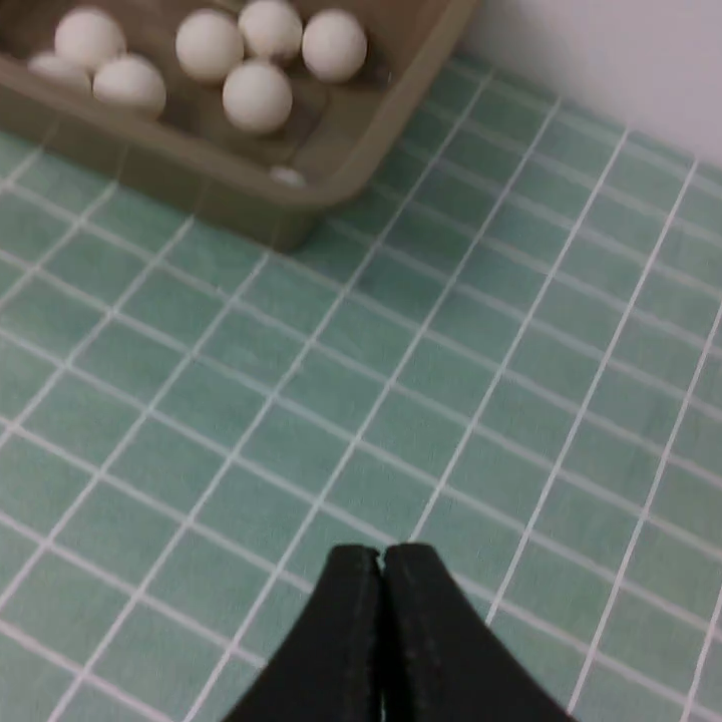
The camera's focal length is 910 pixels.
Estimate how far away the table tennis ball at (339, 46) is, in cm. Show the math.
Physical size ~ 3.6 cm
Opposite edges: (302, 46), (366, 46)
Apparent size = 366 - 302 = 64 px
Depth = focal length * physical size / apparent size = 910 * 3.6 / 64 = 51.2 cm
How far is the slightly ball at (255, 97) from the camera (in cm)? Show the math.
Physical size ~ 3.6 cm
Opposite edges: (222, 97), (292, 97)
Apparent size = 292 - 222 = 70 px
Depth = focal length * physical size / apparent size = 910 * 3.6 / 70 = 46.8 cm
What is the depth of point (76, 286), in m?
0.448
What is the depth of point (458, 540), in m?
0.414
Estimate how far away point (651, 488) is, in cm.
43.8
